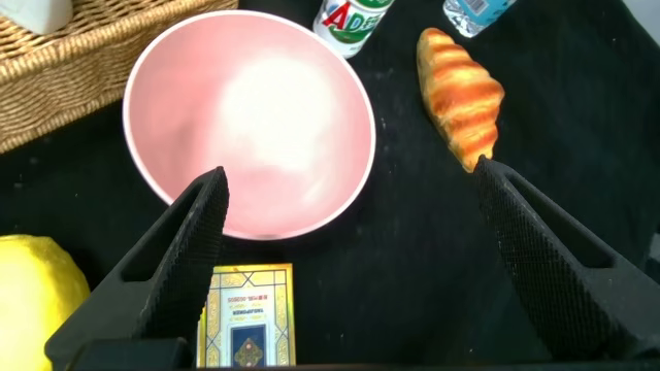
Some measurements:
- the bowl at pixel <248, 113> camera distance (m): 0.259
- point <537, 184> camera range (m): 0.362
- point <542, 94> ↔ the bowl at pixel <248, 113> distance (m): 0.371
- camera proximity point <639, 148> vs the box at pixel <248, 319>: box at pixel <248, 319>
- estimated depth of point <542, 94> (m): 0.412
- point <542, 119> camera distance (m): 0.399
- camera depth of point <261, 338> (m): 0.211
